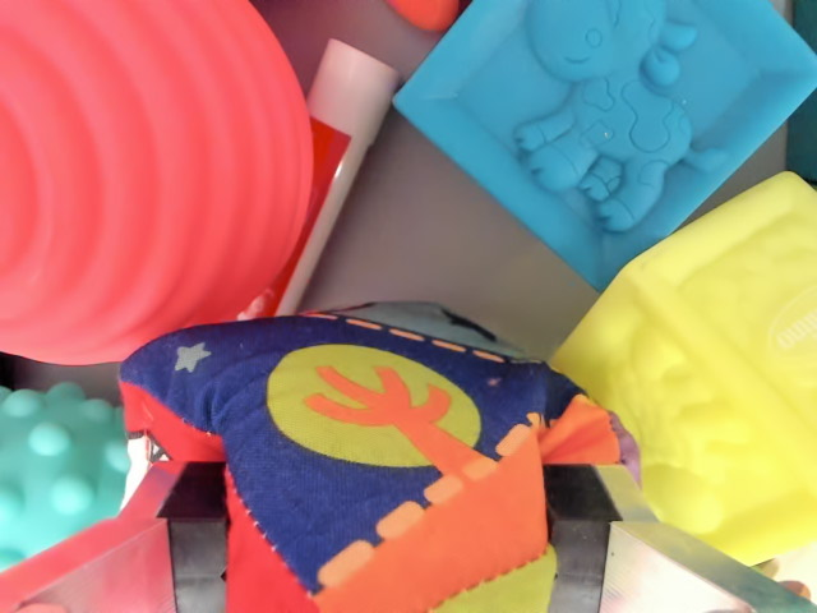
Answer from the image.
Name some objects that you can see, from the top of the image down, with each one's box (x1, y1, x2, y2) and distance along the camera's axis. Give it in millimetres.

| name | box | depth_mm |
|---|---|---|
| red ribbed ball | [0, 0, 311, 364] | 98 |
| blue square toy block | [394, 0, 817, 289] | 116 |
| red and white tube | [241, 40, 400, 319] | 146 |
| yellow toy block | [553, 172, 817, 564] | 116 |
| teal bumpy ball | [0, 383, 129, 571] | 140 |

